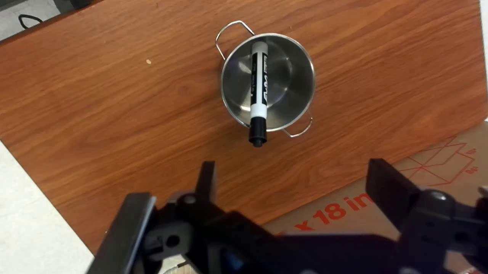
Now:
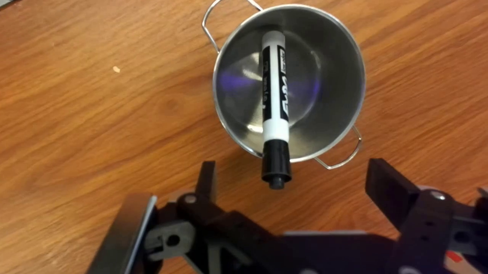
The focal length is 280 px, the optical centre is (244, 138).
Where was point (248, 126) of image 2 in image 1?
[240, 106]
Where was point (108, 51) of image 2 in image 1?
[143, 48]
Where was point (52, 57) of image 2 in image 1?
[103, 51]
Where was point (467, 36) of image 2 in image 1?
[393, 50]
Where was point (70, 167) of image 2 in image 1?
[112, 130]
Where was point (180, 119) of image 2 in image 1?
[191, 99]
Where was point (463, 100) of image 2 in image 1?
[388, 94]
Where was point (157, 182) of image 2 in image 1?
[173, 142]
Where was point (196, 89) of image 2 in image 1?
[204, 78]
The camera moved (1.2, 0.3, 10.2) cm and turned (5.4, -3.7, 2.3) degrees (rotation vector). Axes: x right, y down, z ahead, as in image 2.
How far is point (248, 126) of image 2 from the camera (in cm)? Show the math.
In image 1: (240, 106)
Lens distortion: small
With the camera's turn undone = (240, 106) rotated by (-5.4, 3.7, -2.3) degrees = (257, 132)
Parallax in x = 257 - 248 = 9 px, too small to triangulate
Depth ≈ 22.4 cm
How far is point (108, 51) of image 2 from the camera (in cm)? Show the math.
In image 1: (143, 48)
Lens distortion: small
With the camera's turn undone = (143, 48) rotated by (-5.4, 3.7, -2.3) degrees = (162, 81)
Parallax in x = 162 - 108 = 54 px
Pixels from centre = 162 - 244 = -82 px
Depth = (focal length × move right - pixels from centre × move ahead) / parallax = (280 × 1.2 - (-82) × 10.2) / 54 = (336 - (-836.4)) / 54 = 1172.4 / 54 = 21.7 cm
